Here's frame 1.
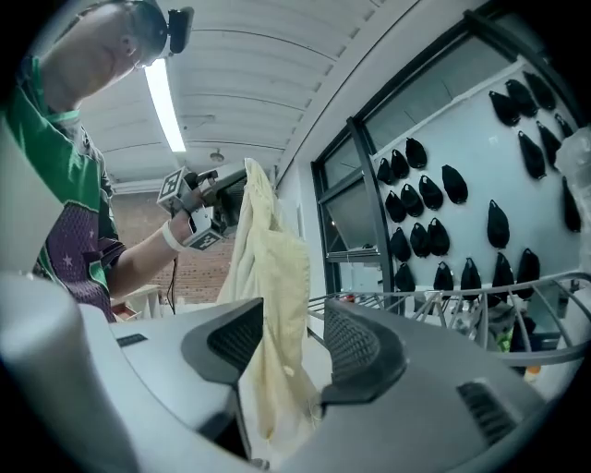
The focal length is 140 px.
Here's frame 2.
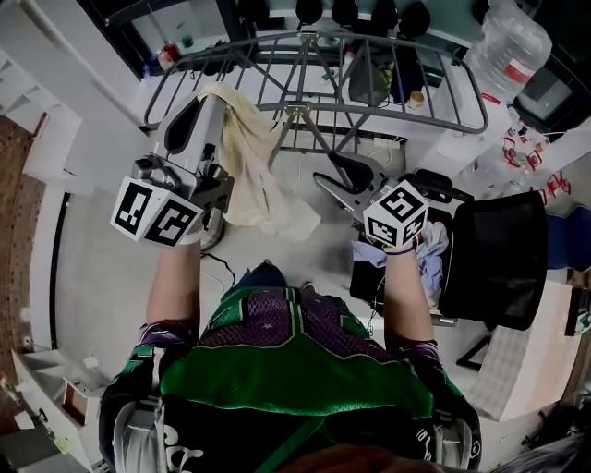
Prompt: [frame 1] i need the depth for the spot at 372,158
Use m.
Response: 1.18 m

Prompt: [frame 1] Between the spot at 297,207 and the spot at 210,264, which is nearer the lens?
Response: the spot at 297,207

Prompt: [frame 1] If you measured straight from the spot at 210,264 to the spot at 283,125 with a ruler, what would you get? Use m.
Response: 2.60 m

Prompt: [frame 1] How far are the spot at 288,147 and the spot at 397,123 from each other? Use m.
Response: 1.60 m

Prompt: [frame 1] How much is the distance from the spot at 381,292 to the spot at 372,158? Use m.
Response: 1.23 m

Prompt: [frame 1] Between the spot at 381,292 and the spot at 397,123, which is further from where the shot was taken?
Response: the spot at 397,123

